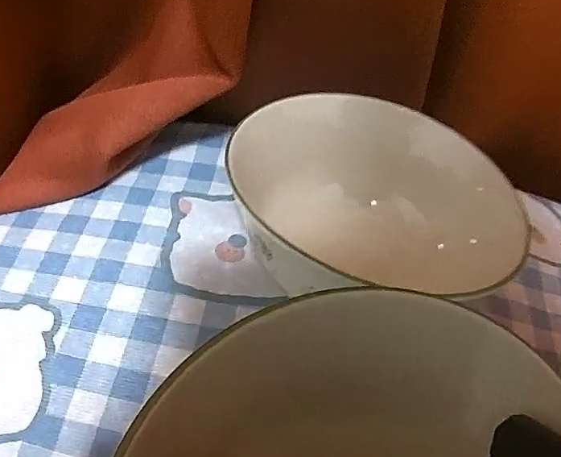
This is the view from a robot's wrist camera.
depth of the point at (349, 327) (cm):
12
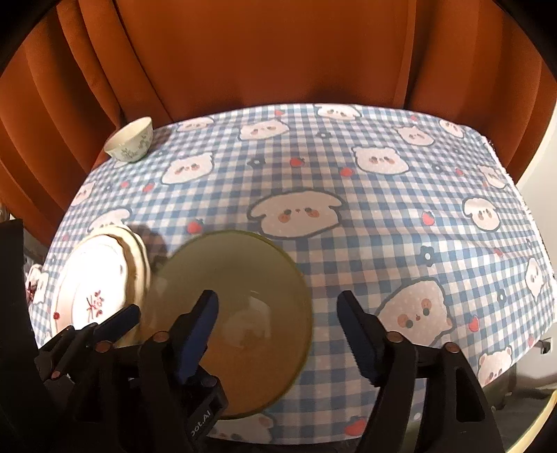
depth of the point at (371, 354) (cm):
7
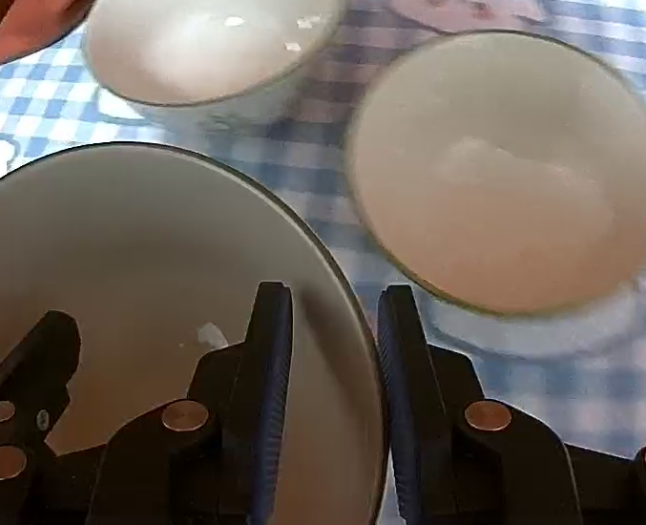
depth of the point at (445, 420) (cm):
8
